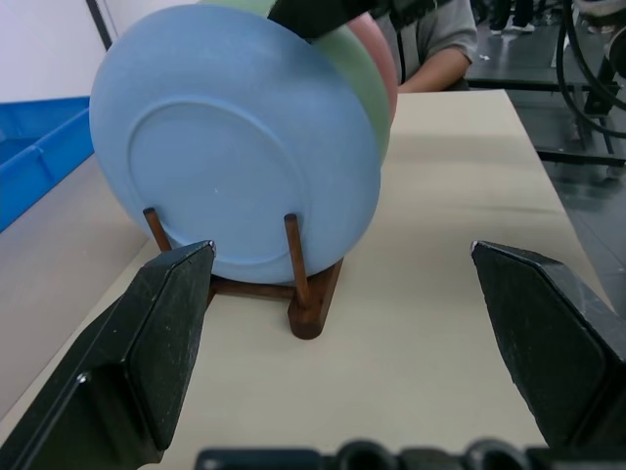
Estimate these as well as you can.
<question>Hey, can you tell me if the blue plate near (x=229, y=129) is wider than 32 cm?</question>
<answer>No</answer>
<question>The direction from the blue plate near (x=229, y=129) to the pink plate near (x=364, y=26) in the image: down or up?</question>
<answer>Up</answer>
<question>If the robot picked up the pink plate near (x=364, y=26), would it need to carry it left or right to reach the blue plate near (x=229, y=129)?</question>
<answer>Left</answer>
